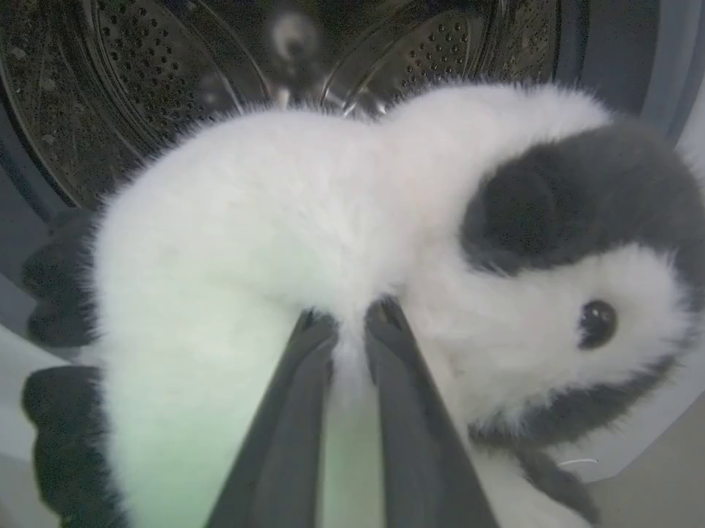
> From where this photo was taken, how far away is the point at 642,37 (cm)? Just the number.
13.5
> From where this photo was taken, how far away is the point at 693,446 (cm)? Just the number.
46.4
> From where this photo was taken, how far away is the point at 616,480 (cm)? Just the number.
45.0
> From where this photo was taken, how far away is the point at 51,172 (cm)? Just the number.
20.7
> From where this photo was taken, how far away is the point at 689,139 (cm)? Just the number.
15.4
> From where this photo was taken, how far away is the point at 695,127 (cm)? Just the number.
15.0
